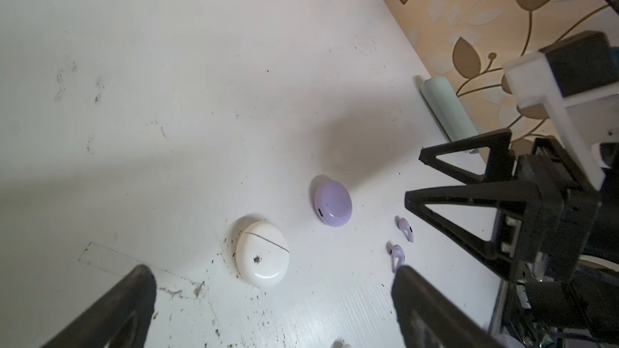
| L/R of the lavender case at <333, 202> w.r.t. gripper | Right. |
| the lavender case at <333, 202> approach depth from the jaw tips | 16.4cm. |
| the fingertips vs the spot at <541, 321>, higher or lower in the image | Higher. |
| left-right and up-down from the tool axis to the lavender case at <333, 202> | Right: 7.1cm and down: 10.2cm. |
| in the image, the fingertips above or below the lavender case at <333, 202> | Below. |
